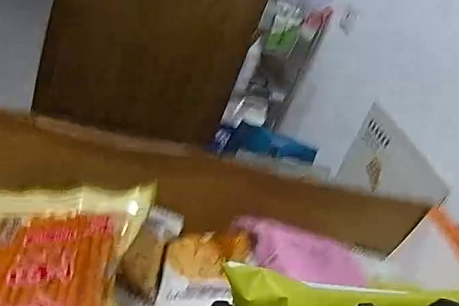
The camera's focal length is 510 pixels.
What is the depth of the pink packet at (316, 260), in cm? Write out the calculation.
Physical size ≈ 7.0 cm
Edge pixels: (252, 239), (365, 276)
Apparent size = sqrt((365 - 252)^2 + (276 - 239)^2) = 119 px
Depth = focal length * physical size / apparent size = 510 * 7.0 / 119 = 30.0 cm
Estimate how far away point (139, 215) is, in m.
0.249
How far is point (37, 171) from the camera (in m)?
0.259
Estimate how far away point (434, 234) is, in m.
0.343
